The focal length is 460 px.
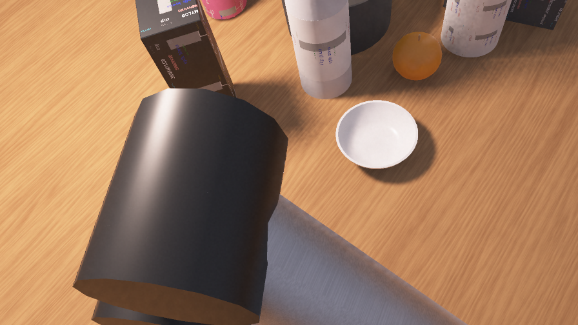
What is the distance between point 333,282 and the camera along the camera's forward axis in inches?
9.76

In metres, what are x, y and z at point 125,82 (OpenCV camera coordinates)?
(-0.264, -0.130, 0.739)

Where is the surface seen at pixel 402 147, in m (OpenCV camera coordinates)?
(0.147, -0.019, 0.592)

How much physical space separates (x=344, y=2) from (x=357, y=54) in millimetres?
167

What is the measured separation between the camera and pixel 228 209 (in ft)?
0.70

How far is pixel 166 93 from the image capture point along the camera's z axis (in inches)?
9.41

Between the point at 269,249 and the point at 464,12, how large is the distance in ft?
1.61

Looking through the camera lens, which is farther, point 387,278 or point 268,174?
point 387,278

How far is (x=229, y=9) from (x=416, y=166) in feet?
1.32

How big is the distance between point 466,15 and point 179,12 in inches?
14.30

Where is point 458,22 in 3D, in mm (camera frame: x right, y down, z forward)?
(227, -187, 612)

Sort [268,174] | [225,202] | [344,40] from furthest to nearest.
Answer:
[344,40]
[268,174]
[225,202]

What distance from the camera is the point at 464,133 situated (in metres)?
0.60

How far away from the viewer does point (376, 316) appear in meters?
0.26

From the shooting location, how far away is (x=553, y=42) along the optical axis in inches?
25.62

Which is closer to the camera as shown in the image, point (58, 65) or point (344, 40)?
point (344, 40)

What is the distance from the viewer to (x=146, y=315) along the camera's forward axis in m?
0.30

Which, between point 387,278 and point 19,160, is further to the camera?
point 19,160

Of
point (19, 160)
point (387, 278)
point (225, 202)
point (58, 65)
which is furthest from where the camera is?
point (58, 65)

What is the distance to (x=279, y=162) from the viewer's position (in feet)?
0.83

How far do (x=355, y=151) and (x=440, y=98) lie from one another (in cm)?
14.5

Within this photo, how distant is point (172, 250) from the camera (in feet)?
0.65

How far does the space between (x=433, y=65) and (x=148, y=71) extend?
44.3 cm
